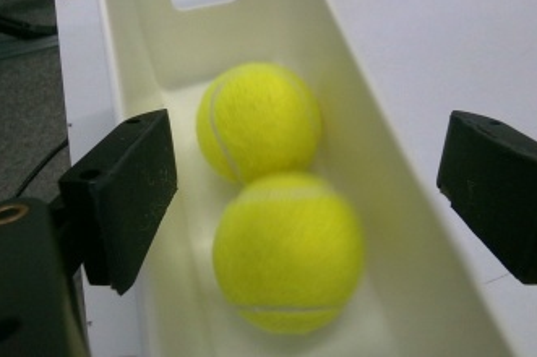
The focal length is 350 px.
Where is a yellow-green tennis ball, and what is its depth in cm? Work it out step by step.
Location: (289, 242)
Endpoints: (232, 202), (345, 304)
Apparent size = sqrt((345 - 232)^2 + (304 - 202)^2) = 152 px
Real size: about 6.5 cm
Depth = focal length * real size / apparent size = 350 * 6.5 / 152 = 15.0 cm
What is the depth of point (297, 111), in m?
0.167
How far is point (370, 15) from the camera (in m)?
0.289
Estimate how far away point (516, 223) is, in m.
0.077
